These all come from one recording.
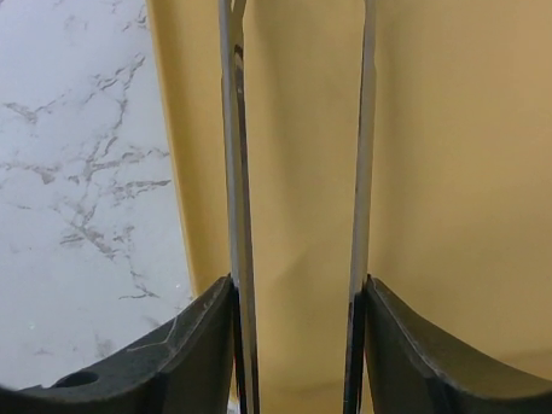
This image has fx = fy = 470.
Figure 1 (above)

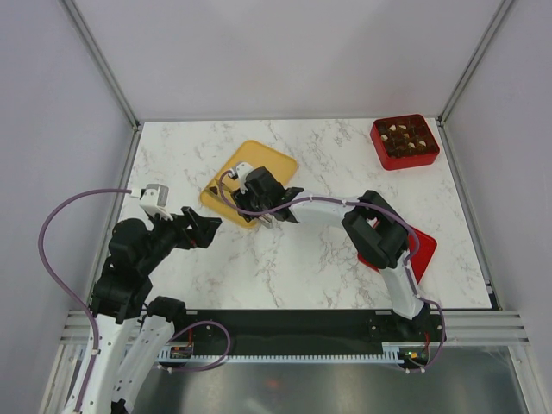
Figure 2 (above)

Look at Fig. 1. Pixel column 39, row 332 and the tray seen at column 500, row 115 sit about 20.7 cm from each other.
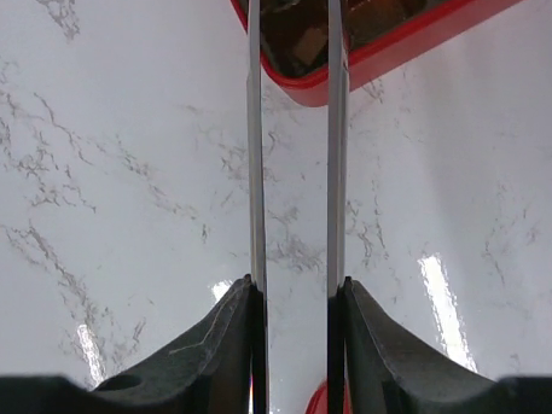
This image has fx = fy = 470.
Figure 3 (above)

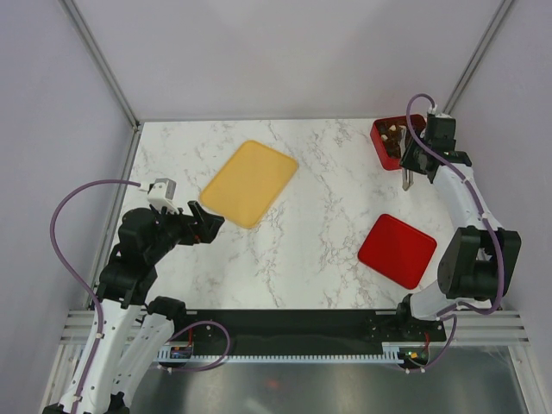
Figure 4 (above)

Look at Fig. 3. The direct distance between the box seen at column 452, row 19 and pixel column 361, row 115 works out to 7.7 cm.
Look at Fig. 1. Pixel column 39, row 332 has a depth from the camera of 20.4 cm.
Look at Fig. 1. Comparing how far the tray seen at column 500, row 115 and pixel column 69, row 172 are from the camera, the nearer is the tray seen at column 500, row 115.
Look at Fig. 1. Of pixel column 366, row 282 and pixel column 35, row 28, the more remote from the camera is pixel column 35, row 28.
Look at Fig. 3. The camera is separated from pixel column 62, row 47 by 35.0 cm.
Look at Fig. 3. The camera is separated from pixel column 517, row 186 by 27.8 cm.
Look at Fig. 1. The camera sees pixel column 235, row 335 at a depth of 13.8 cm.
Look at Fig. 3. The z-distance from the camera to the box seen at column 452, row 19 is 24.8 cm.
